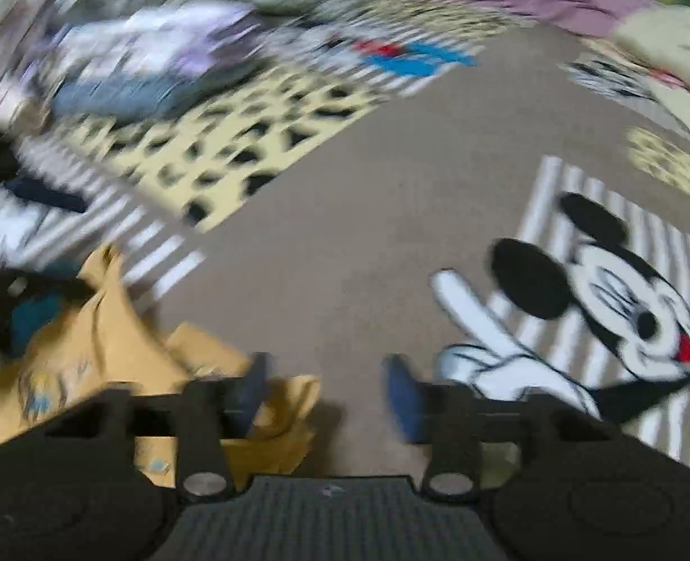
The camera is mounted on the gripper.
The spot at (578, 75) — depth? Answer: 55.9 centimetres
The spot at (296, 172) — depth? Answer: 32.3 centimetres
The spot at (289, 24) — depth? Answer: 63.4 centimetres
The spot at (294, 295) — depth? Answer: 24.4 centimetres
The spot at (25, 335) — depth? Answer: 19.6 centimetres
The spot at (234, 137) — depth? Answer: 35.5 centimetres
